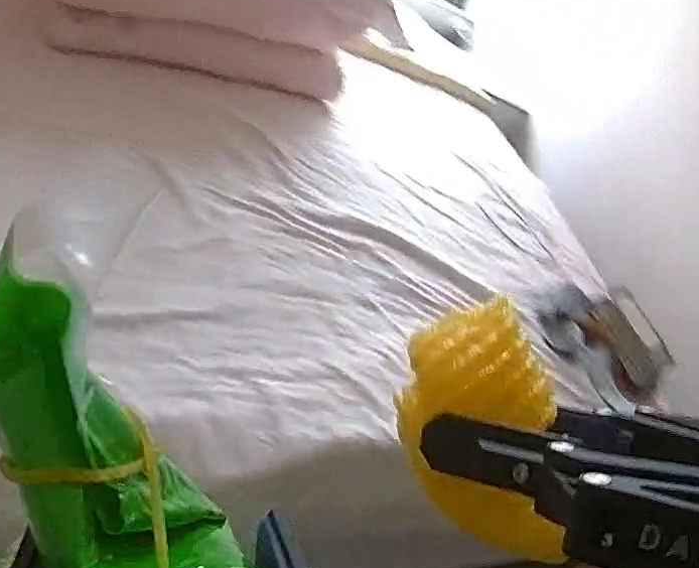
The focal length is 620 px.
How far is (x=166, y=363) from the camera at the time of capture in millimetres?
648

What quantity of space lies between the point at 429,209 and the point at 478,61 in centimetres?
157.3

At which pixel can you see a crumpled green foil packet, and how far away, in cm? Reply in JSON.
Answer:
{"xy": [68, 434], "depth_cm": 8.4}

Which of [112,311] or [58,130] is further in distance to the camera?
[58,130]

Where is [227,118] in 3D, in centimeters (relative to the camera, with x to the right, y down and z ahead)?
(-20.9, -30.6, 110.1)

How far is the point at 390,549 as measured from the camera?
31.66 inches

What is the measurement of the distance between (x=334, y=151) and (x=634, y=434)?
1.06 meters

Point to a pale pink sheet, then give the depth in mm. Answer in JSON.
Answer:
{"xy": [270, 233], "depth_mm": 913}

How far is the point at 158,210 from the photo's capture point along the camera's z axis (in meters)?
0.82

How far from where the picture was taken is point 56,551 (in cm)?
8.0

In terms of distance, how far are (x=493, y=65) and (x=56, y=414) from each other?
8.953ft

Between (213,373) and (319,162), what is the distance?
0.59 metres

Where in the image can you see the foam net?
(481,364)

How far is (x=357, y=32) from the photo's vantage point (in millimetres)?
1239

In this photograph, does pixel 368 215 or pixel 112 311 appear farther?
pixel 368 215

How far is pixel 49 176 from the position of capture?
767mm

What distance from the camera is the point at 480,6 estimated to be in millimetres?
2616

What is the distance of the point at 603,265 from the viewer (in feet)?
6.36

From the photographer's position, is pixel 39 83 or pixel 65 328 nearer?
pixel 65 328

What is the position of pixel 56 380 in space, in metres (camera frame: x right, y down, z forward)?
(-0.043, 0.014, 0.083)
